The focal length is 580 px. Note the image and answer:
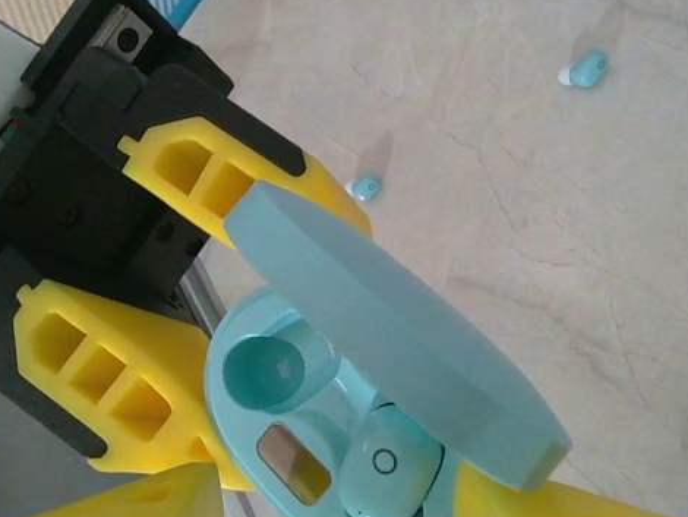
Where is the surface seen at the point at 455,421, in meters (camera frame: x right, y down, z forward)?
(0.013, 0.019, 0.067)

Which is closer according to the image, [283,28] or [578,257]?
[578,257]

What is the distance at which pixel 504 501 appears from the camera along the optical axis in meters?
0.07

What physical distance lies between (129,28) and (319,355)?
0.10m

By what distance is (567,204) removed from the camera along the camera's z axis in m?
0.34

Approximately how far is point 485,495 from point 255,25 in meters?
0.54

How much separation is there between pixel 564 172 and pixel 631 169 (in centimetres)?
3.6

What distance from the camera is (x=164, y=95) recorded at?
121 mm

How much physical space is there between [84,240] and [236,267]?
1.115 ft

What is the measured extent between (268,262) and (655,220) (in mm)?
298

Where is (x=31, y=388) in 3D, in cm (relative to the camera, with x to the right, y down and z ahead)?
(-6.5, 2.7, 11.6)

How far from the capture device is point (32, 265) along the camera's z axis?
12.3cm

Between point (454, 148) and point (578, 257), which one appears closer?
point (578, 257)

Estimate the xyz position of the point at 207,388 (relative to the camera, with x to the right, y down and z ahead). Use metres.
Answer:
(-0.027, 0.026, 0.112)

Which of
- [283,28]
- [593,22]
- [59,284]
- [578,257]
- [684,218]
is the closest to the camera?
[59,284]

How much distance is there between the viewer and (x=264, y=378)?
0.11m

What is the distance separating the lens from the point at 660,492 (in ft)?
0.93

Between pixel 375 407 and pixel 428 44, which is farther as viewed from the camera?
pixel 428 44

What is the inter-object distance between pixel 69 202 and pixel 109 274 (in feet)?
0.09

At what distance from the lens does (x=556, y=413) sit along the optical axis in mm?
320

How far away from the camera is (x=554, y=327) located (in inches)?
13.04

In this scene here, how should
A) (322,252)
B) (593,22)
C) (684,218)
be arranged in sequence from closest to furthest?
(322,252) → (684,218) → (593,22)

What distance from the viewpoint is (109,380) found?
0.395ft
